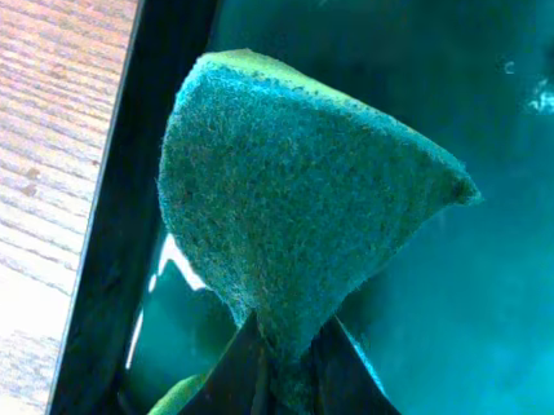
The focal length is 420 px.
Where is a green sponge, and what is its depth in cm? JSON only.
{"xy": [288, 195], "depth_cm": 8.0}
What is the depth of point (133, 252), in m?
0.142
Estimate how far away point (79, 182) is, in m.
0.141
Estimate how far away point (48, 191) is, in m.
0.142
